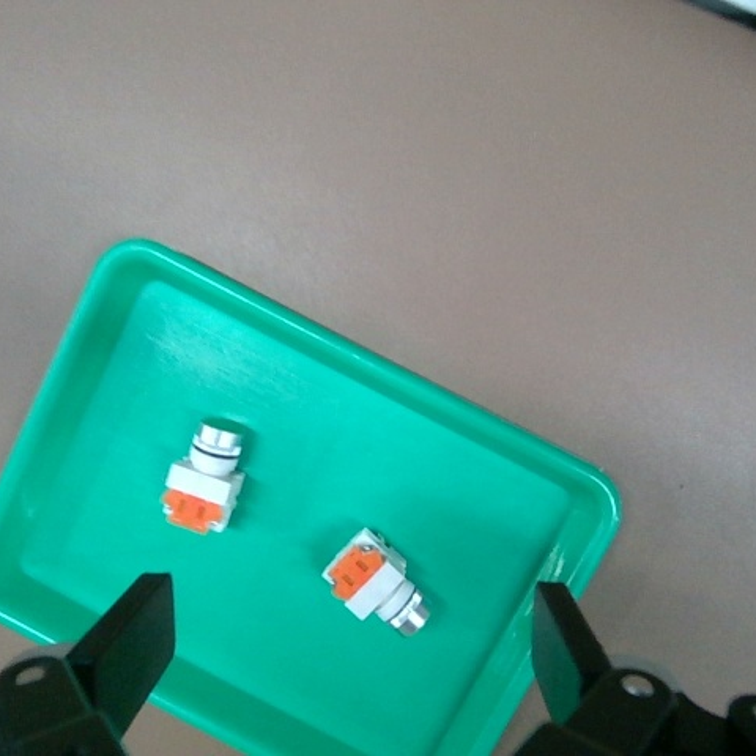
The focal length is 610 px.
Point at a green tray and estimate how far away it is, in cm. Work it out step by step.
Position in the image: (342, 356)
Edges: (189, 724), (377, 356)
Size in pixels = sqrt((377 - 189)**2 + (724 - 356)**2) = 413 px
Actual size ~ 25.2 cm
Distance from the camera = focal length * actual size / size in pixels = 610 * 25.2 / 413 = 37.2 cm
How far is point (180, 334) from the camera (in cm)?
37.4
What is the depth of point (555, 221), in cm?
35.7
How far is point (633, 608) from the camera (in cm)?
37.3
